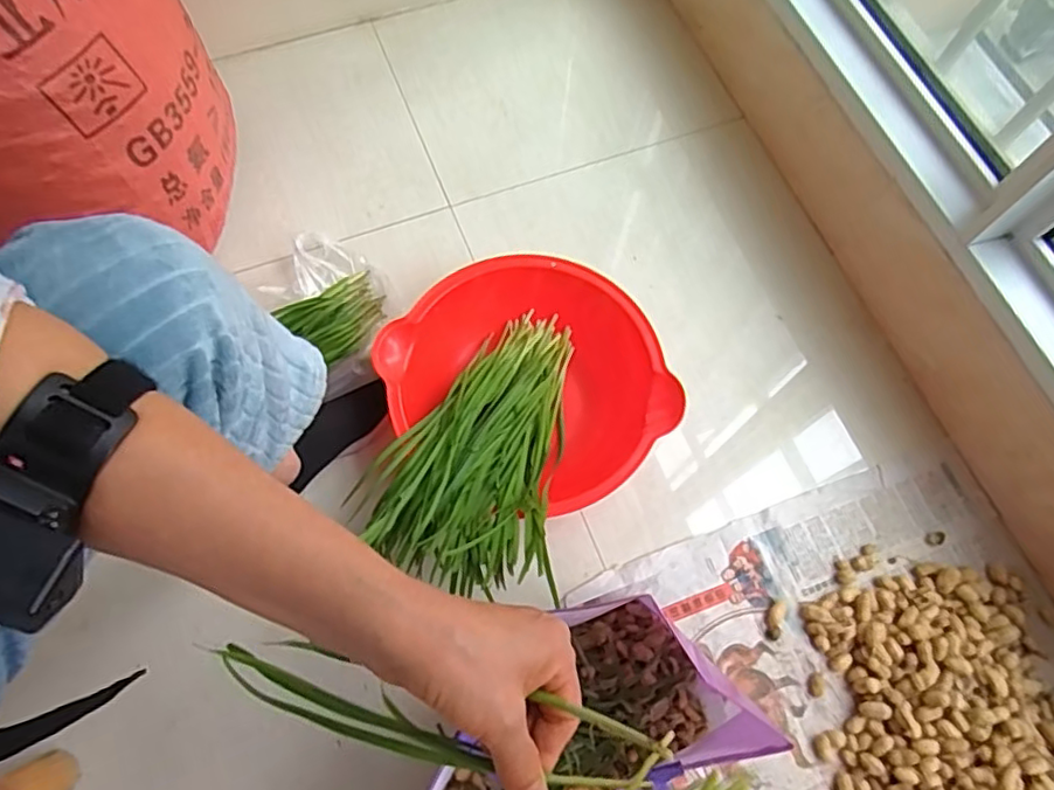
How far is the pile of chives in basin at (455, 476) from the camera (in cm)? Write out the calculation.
Opposite edges: (554, 318), (554, 605)
Actual size ≈ 30.4 cm
Size in the image = 605 − 318 = 287 px
Focal length ≈ 690 px
Depth = focal length × actual size / size in the image = 690 × 30.4 / 287 = 73.1 cm
